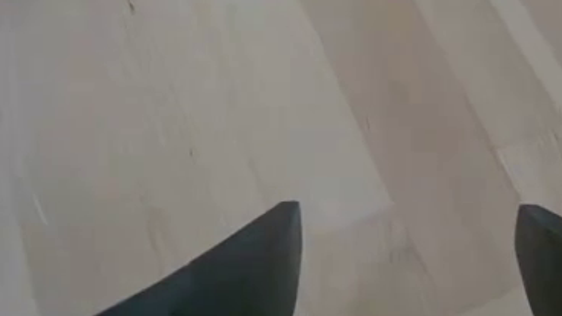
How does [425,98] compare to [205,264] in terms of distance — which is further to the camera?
[425,98]

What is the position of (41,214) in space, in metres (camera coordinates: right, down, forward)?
(-0.093, 0.022, 0.215)

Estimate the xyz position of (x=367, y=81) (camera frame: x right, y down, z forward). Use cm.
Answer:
(3.8, -3.3, 21.3)

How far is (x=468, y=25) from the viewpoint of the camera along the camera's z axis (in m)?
0.215

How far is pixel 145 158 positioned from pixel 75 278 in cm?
5.2

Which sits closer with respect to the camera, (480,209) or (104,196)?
(480,209)

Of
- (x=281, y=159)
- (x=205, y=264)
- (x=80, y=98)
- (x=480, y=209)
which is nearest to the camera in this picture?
(x=205, y=264)

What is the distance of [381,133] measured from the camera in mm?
204

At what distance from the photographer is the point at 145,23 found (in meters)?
0.239

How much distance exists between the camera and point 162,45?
234 millimetres

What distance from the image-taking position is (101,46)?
9.38 inches

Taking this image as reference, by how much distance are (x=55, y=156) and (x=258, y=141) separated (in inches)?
3.30

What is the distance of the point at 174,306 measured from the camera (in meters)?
0.066

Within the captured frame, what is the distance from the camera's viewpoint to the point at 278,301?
0.089m

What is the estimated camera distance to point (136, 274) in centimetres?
20.0

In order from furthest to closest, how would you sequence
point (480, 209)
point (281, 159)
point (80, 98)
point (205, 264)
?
point (80, 98)
point (281, 159)
point (480, 209)
point (205, 264)

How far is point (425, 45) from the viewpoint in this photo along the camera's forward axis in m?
0.215

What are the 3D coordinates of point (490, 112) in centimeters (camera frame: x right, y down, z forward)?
(8.9, -1.9, 19.9)

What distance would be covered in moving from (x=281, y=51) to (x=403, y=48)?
5.4 cm

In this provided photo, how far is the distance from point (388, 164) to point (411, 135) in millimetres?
16

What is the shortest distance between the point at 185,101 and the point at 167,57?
24 millimetres

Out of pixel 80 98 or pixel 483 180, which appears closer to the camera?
pixel 483 180

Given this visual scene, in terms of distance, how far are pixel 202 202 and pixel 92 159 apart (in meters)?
0.051
